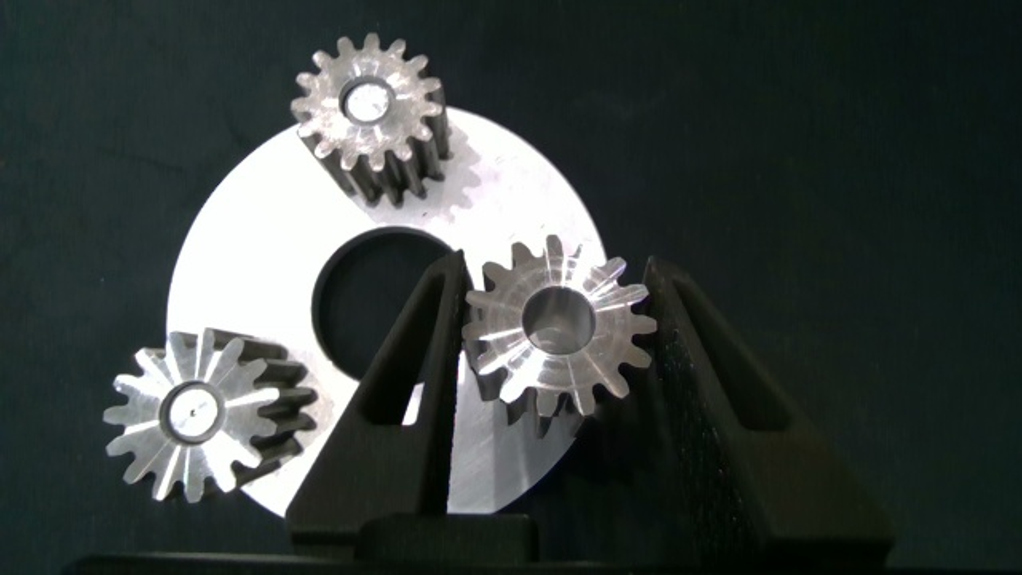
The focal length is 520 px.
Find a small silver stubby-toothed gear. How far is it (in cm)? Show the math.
Pixel: (211, 416)
Opposite edges: (168, 339), (242, 482)
Span in the image = √((242 − 168)² + (482 − 339)²) = 161 px
Actual span ≈ 4.0 cm
Depth = focal length × actual span / span in the image = 520 × 4.0 / 161 = 12.9 cm
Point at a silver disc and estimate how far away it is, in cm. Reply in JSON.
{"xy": [278, 218], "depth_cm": 16.3}
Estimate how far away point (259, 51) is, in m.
0.181
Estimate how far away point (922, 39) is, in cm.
19.8
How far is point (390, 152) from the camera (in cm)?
14.5
